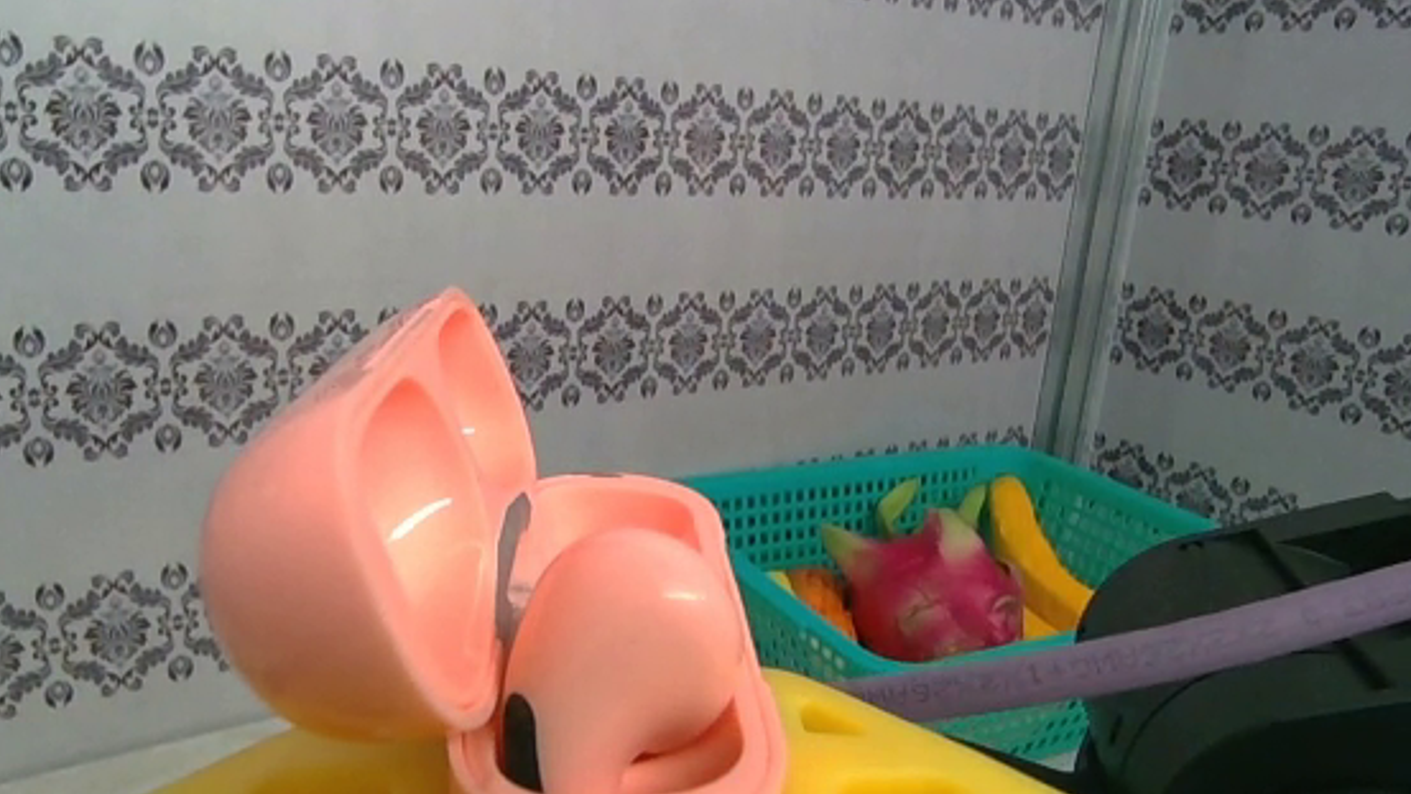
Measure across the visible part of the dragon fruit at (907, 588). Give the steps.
Actual span ≈ 9.6 cm
Opposite edges: (849, 597), (1008, 573)
Span in the image = √((1008 - 849)² + (597 - 573)²) = 161 px
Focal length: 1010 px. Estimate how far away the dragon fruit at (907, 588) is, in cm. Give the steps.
Depth = focal length · actual span / span in the image = 1010 · 9.6 / 161 = 60.2 cm
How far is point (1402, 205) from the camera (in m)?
0.668
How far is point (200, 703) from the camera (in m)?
0.561
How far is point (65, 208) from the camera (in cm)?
47.2
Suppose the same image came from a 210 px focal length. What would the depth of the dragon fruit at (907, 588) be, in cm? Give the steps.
Depth = focal length · actual span / span in the image = 210 · 9.6 / 161 = 12.5 cm
